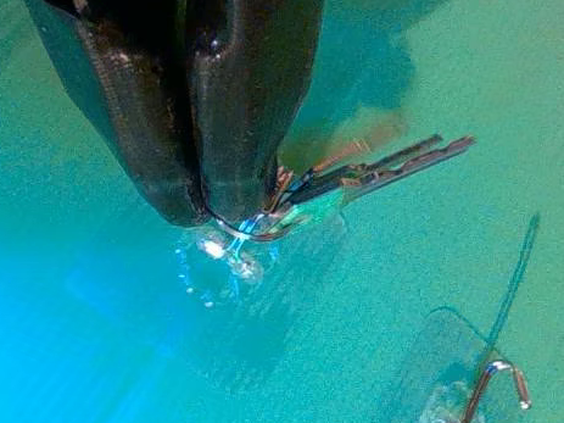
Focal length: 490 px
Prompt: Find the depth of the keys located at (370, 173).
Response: 13.9 cm

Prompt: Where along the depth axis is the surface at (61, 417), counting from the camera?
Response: 9.8 cm

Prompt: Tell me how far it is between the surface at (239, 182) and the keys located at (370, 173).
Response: 6.5 cm

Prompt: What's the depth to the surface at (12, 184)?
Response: 9.8 cm

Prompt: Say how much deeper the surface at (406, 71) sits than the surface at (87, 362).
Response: 4.8 cm

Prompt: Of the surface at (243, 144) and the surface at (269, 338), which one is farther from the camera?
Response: The surface at (269, 338)

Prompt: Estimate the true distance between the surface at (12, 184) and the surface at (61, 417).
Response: 4.9 cm

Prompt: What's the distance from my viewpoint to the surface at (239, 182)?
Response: 8.2 cm

